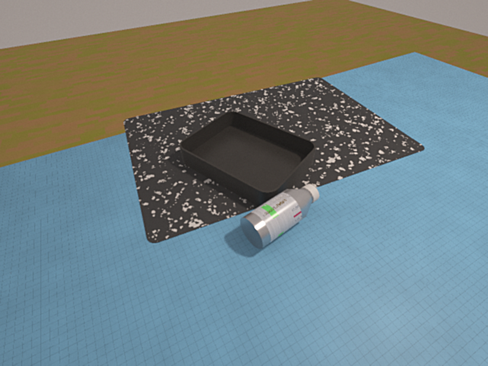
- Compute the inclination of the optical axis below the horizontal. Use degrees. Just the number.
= 45
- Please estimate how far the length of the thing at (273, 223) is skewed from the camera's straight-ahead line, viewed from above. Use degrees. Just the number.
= 53
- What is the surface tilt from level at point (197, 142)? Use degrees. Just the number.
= 89
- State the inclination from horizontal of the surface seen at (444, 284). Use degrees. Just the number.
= 0
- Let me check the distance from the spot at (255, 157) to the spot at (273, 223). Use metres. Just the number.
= 0.200
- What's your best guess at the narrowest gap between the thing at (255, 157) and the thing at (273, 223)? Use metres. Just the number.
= 0.004
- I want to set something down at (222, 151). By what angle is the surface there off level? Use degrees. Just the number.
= 0
